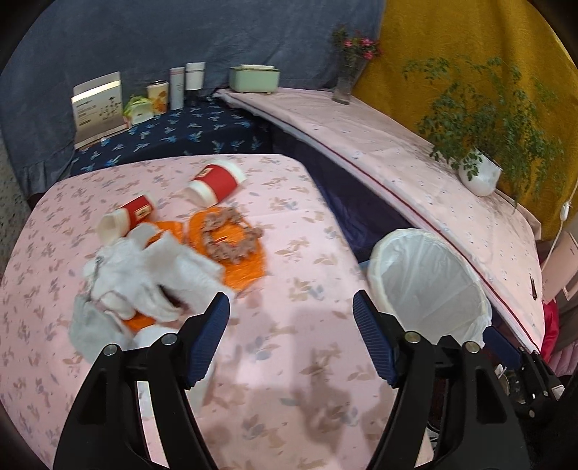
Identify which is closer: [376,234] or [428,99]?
[376,234]

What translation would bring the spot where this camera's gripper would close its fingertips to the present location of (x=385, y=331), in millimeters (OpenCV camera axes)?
(40, 5, -51)

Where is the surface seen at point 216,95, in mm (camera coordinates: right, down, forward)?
(-330, -622, 816)

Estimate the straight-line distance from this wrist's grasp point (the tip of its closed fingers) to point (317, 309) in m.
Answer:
0.134

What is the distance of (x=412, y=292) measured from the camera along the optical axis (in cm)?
43.8

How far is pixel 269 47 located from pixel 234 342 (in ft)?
3.686

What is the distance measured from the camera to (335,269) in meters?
0.290

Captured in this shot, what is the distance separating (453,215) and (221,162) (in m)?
0.494

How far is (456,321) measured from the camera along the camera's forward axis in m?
0.316

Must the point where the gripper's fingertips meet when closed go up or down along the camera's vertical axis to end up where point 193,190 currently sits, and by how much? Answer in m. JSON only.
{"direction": "up", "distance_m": 0.101}

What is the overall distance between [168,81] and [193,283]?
2.977ft

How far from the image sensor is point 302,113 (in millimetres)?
673

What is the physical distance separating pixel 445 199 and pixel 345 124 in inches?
16.13

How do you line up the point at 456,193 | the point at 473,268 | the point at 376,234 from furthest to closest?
the point at 376,234 > the point at 456,193 > the point at 473,268

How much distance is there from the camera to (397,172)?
18.08 inches

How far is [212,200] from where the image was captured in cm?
32.5

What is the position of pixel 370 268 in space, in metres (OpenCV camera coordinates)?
(0.111, 0.045, 0.288)

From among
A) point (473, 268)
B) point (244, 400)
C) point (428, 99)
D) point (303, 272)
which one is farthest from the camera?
point (428, 99)

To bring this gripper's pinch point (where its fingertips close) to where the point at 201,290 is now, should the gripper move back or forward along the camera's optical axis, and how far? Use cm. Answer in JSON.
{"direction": "forward", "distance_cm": 6.5}

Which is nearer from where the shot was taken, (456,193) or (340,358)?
(340,358)

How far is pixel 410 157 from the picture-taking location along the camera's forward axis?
590 mm

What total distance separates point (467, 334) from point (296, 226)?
0.344m

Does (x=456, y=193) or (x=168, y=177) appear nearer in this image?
(x=168, y=177)

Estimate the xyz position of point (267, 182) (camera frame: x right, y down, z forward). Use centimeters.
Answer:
(-4.2, -9.7, 40.3)

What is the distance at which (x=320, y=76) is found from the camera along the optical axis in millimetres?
1003

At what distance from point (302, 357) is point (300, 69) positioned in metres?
1.225

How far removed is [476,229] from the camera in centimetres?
39.5
